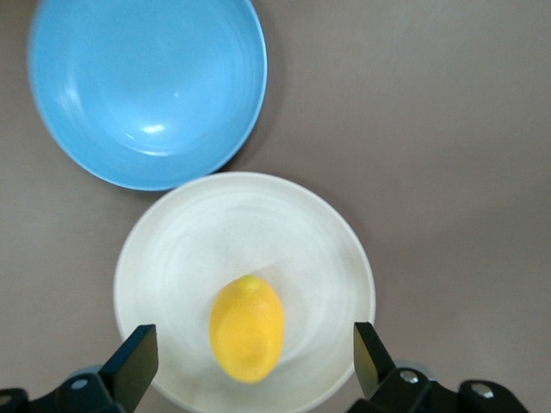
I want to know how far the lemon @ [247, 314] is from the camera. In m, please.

approximately 0.258 metres

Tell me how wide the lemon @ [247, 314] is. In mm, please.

approximately 58 millimetres

